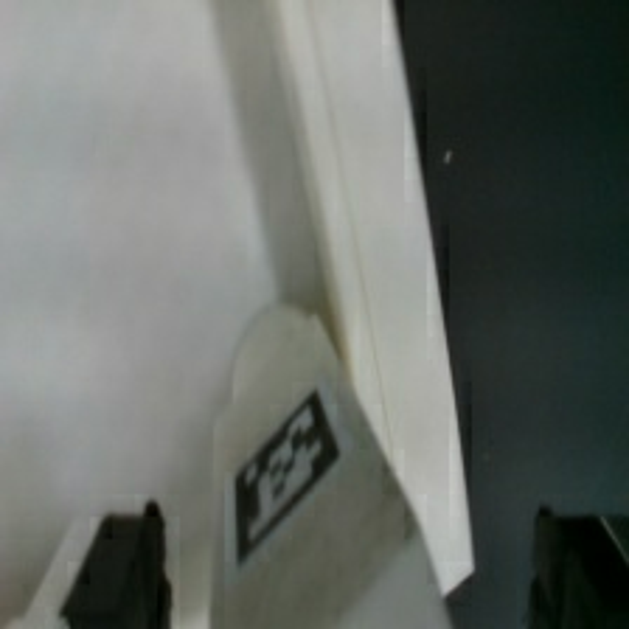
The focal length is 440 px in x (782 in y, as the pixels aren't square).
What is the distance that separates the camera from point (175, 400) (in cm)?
14.2

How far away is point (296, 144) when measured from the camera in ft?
0.456

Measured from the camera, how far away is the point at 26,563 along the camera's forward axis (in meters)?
0.139

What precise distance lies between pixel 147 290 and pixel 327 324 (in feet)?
0.187

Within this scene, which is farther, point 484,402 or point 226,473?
point 484,402

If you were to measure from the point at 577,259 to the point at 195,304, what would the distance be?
0.138 metres

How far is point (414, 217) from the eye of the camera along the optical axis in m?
0.121

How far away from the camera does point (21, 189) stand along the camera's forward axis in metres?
0.127

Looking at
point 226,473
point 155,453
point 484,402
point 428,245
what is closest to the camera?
point 226,473

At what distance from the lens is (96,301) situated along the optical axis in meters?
0.134

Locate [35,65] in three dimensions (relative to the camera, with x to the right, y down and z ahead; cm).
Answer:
(-7.9, -3.8, 12.4)

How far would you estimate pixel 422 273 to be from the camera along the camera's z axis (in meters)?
0.123

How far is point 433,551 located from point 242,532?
0.249 ft

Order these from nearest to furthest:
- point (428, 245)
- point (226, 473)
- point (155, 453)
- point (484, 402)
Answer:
1. point (226, 473)
2. point (428, 245)
3. point (155, 453)
4. point (484, 402)

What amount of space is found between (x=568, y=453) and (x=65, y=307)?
18.1 cm

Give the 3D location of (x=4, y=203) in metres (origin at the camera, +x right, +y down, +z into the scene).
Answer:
(-0.090, -0.017, 0.126)

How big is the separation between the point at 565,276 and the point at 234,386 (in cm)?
12.3

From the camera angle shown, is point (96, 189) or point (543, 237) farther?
point (543, 237)

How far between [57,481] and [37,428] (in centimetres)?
1.1

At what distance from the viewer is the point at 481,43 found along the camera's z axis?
0.150 m

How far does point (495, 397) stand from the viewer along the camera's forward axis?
0.544 ft

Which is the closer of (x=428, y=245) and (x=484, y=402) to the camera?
(x=428, y=245)

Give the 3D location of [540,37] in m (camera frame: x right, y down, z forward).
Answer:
(0.076, -0.053, 0.154)
